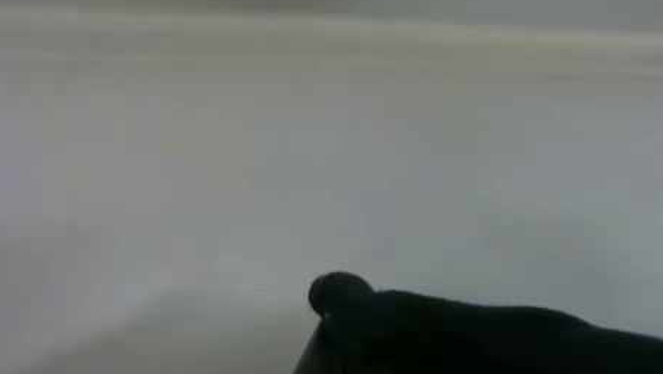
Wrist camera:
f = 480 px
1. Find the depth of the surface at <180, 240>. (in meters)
0.211 metres.
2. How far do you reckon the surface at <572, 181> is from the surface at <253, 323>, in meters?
0.167 metres.
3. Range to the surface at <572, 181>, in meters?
0.232 metres.
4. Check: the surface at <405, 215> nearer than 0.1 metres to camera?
No.
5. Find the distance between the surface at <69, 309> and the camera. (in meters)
0.202 metres.
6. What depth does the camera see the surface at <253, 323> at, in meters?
0.211 metres.
